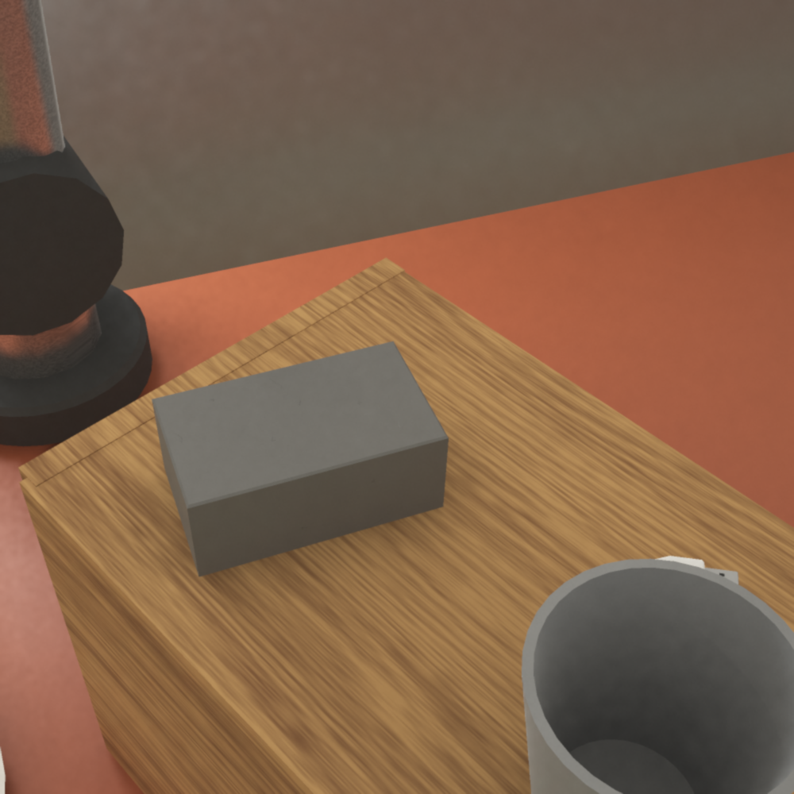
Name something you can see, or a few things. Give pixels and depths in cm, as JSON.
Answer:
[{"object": "box", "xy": [300, 455], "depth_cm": 38.6}]

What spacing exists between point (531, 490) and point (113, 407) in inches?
15.05

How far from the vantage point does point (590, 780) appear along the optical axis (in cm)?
26.2

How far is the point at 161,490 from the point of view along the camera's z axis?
0.425 meters

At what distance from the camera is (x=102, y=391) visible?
713 mm

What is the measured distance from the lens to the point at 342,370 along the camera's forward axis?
417 millimetres

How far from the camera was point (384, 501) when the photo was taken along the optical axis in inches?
15.96

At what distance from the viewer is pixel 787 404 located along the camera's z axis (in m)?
0.763

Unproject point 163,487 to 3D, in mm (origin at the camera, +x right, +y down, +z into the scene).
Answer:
(-89, 34, 426)

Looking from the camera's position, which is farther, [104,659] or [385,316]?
[385,316]

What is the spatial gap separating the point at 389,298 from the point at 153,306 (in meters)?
0.360

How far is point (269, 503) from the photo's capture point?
383mm

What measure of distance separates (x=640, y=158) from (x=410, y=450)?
80.1cm

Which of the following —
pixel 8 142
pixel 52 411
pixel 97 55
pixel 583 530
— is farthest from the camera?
pixel 97 55

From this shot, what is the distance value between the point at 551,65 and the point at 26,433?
57.1cm

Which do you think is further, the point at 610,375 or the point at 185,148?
the point at 185,148

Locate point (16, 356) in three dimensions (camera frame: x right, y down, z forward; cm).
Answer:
(-24.0, -2.5, 70.1)

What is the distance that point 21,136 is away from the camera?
606 millimetres
